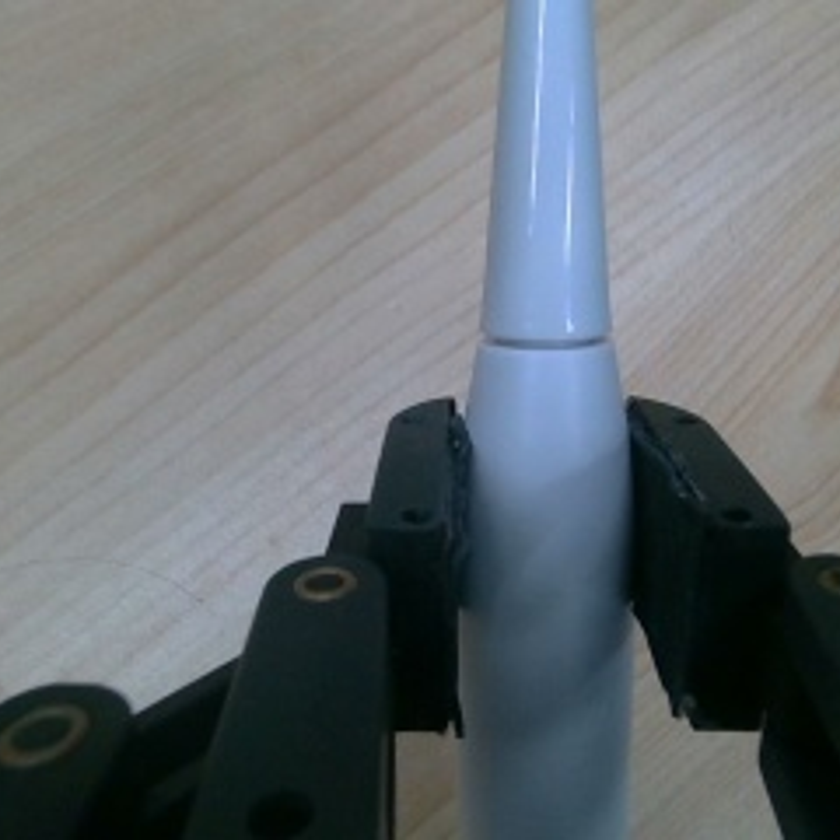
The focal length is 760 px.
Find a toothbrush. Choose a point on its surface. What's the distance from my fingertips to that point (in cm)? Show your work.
Where the fingertips would meet: pixel (531, 463), depth ≈ 11.2 cm
Toothbrush: pixel (547, 624), depth ≈ 9.1 cm
Forward = object depth − fingertip depth = 9.1 − 11.2 = -2.1 cm
Right of the fingertips ≈ 0.0 cm
Down from the fingertips ≈ 1.8 cm
Distance = √(forward² + right² + down²) = √((-2.1)² + 0.0² + 1.8²) = 2.8 cm
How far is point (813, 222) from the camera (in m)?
0.19
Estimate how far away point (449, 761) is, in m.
0.16
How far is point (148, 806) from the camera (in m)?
0.06
